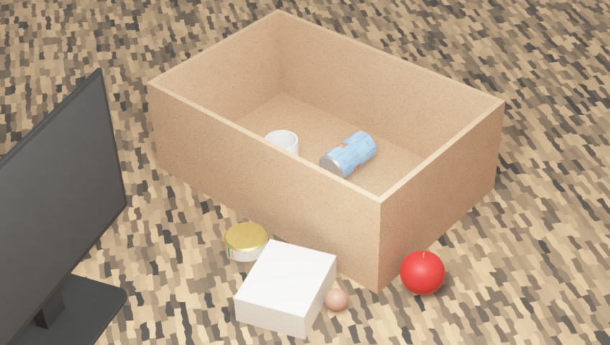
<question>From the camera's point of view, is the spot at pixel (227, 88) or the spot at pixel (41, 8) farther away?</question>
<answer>the spot at pixel (41, 8)</answer>
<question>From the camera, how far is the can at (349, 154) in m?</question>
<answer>1.91 meters</answer>
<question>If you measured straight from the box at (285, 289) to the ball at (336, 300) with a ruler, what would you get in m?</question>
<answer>0.09 meters</answer>
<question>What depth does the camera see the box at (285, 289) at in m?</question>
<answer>1.61 meters</answer>
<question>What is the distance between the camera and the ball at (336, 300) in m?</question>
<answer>1.62 meters</answer>
